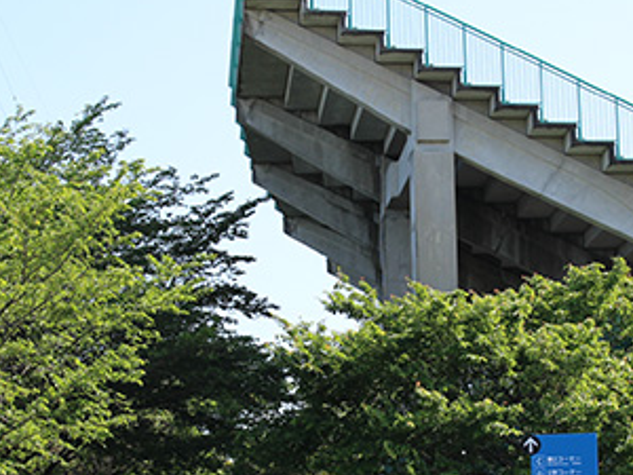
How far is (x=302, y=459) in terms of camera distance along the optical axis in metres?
27.3

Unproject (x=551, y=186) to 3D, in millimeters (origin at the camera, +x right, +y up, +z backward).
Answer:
(5644, 1217, -33552)

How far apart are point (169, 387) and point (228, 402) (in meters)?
2.59

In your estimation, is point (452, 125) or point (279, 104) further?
point (279, 104)

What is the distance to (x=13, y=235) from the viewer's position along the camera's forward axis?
2579 cm

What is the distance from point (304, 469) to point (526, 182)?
9.86 metres

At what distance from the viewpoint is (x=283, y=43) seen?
111 ft

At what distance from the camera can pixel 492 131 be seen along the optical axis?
33812mm

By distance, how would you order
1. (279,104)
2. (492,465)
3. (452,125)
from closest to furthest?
(492,465) → (452,125) → (279,104)

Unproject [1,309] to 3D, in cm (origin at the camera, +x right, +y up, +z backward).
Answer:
(-570, -130, -2558)

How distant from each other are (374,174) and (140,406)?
394 inches

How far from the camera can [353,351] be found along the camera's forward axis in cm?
2648

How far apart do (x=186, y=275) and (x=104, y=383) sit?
276 inches

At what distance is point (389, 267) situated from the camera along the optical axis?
135ft

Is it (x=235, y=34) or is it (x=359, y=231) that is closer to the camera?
(x=235, y=34)

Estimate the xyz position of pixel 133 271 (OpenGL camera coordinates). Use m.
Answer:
(-3.79, -0.71, -29.33)

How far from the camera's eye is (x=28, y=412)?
25.2 meters

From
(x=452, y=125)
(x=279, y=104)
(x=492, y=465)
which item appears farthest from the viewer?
(x=279, y=104)

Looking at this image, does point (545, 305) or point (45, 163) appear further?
point (45, 163)

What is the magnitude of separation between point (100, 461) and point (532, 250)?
43.7ft

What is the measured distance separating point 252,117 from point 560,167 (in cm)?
989

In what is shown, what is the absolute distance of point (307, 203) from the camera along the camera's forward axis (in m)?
46.4

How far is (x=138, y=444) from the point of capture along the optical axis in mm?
34686
